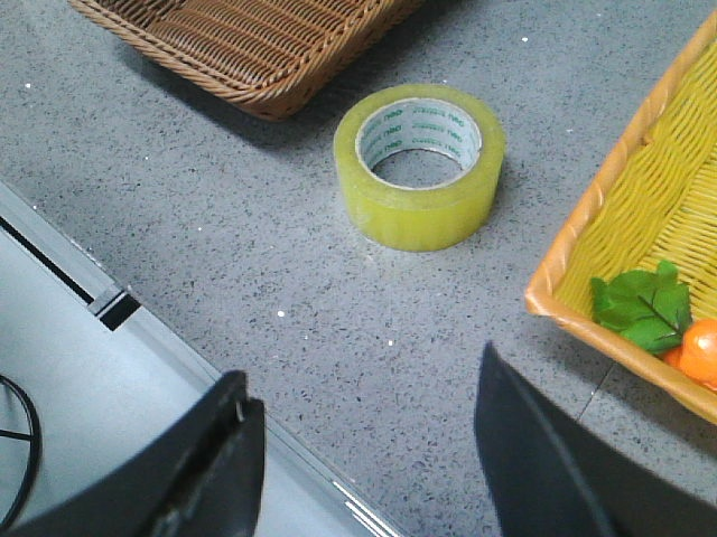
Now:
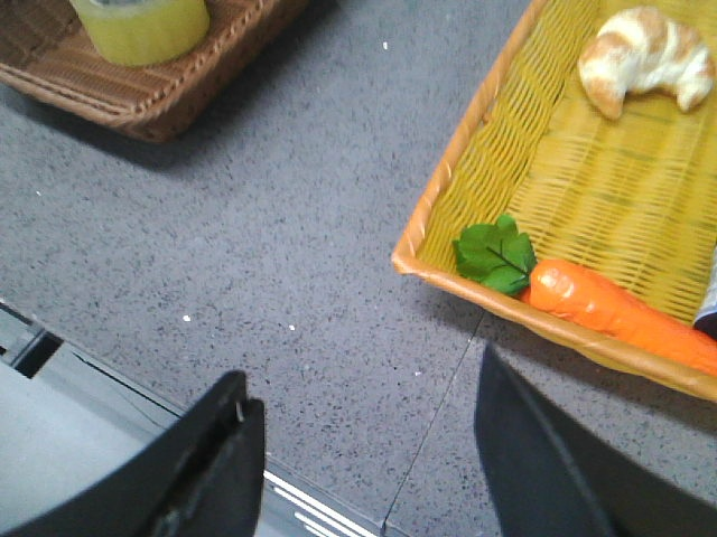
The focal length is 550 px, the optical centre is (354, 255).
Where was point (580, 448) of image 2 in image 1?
on the gripper
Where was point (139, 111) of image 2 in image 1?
[259, 88]
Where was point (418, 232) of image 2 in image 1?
[558, 266]
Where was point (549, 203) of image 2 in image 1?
[703, 244]
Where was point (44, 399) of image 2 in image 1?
[117, 339]
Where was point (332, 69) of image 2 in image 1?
[462, 60]
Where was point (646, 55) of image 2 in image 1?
out of view
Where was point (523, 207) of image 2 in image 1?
[673, 245]
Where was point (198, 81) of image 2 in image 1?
[323, 61]
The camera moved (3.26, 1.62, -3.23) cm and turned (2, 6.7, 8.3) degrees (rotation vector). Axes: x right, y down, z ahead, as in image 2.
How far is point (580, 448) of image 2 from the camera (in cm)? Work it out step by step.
In image 1: it moves with the camera, so can't triangulate
Depth ≈ 7.9 cm
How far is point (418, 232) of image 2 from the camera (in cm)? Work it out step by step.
In image 1: (558, 266)
Lens distortion: small
Without the rotation = (558, 266) rotated by (-2, -6.7, -8.3) degrees = (489, 260)
Disparity in x = 489 - 418 = 71 px
Pixels from centre = 489 - 354 = 135 px
Depth = (focal length · move right - pixels from centre · move ahead) / disparity = (550 · 3.26 - 135 · (-3.23)) / 71 = (1793 - (-436.05)) / 71 = 2229.05 / 71 = 31.4 cm
